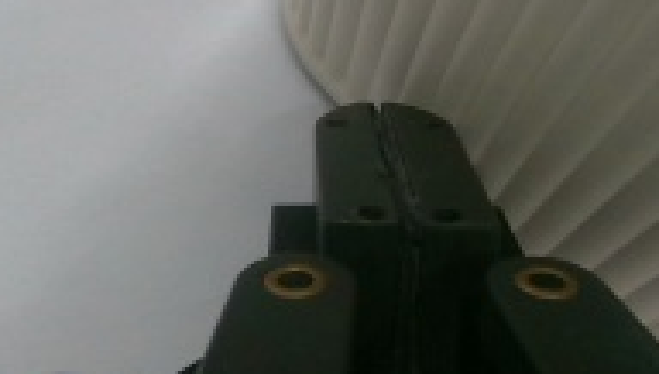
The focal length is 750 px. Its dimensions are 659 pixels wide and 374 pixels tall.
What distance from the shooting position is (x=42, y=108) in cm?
11.6

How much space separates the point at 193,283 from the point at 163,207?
0.50 inches

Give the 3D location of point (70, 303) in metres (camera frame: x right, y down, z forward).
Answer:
(-0.036, 0.016, 0.104)

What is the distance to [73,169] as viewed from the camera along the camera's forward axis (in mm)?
112

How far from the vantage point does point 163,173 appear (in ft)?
0.373

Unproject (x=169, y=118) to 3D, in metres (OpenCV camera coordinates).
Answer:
(-0.025, -0.011, 0.118)

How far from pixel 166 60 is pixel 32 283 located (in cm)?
4.1

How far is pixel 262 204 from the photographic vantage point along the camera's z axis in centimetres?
11.4

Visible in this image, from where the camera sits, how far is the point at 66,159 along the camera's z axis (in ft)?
0.370

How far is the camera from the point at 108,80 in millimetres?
119

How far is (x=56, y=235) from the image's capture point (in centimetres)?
10.8

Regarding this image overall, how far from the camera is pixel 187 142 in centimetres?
11.6

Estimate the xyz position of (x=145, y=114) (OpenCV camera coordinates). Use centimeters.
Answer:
(-2.9, -1.1, 11.7)

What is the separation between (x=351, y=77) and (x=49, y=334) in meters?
0.054

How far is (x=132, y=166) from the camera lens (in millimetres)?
113
